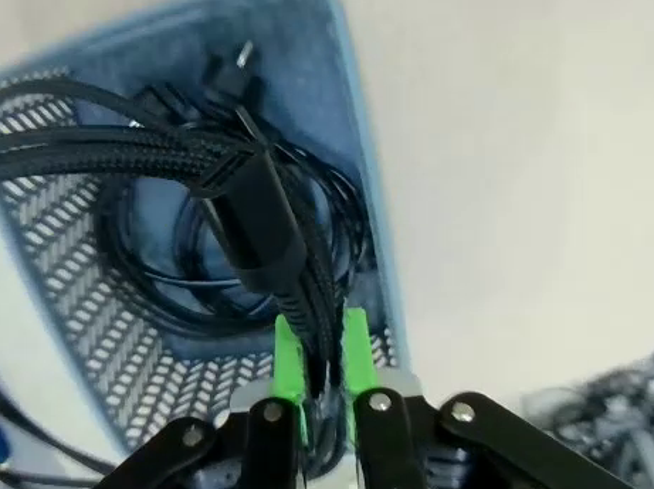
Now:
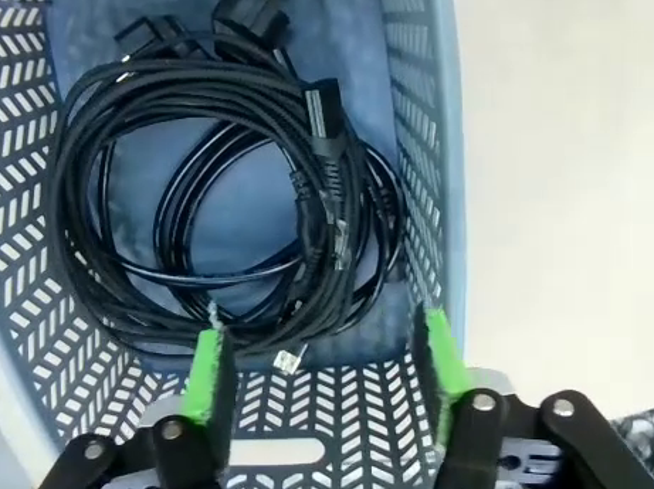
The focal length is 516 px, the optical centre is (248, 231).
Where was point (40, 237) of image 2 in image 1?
[85, 260]
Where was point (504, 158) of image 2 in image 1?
[448, 166]
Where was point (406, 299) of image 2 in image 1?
[377, 284]
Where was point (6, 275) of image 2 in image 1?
[64, 292]
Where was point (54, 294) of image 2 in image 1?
[100, 303]
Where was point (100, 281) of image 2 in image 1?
[132, 290]
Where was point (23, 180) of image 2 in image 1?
[69, 218]
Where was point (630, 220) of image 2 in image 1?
[569, 205]
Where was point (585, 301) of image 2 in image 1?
[537, 276]
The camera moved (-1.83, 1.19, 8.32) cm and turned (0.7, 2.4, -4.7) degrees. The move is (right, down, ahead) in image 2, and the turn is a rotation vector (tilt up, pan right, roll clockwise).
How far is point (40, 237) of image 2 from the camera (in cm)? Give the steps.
Same point in image 1: (85, 260)
Lens distortion: too large to triangulate
Depth ≈ 28.1 cm
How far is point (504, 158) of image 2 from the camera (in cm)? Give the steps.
Same point in image 1: (448, 166)
Lens distortion: too large to triangulate
Depth ≈ 28.2 cm
